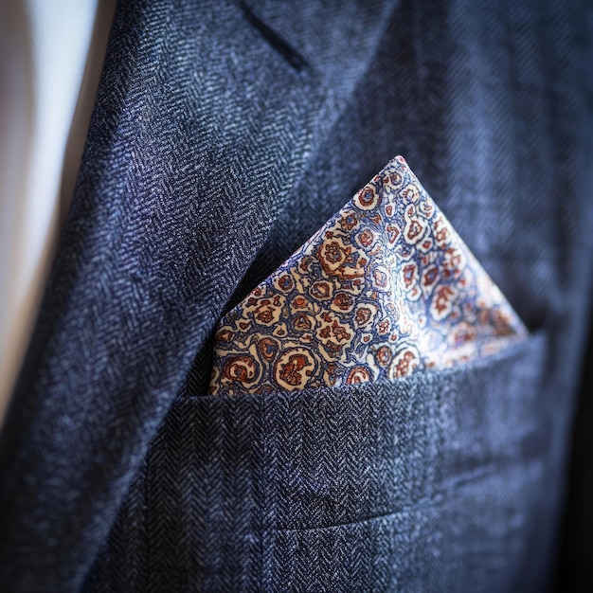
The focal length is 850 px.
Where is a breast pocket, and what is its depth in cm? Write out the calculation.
Position in the image: (359, 481)
Opposite edges: (152, 510), (547, 453)
Size in pixels = √((547 - 152)² + (510 - 453)²) = 399 px
True size ≈ 10.2 cm
Depth = focal length · true size / size in pixels = 850 · 10.2 / 399 = 21.7 cm
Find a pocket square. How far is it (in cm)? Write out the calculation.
Position in the image: (366, 301)
Opposite edges: (215, 358), (474, 259)
Size in pixels = √((474 - 215)² + (358 - 259)²) = 277 px
True size ≈ 7.0 cm
Depth = focal length · true size / size in pixels = 850 · 7.0 / 277 = 21.5 cm
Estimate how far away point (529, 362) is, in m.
0.26
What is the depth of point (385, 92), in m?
0.25
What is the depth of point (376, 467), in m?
0.22
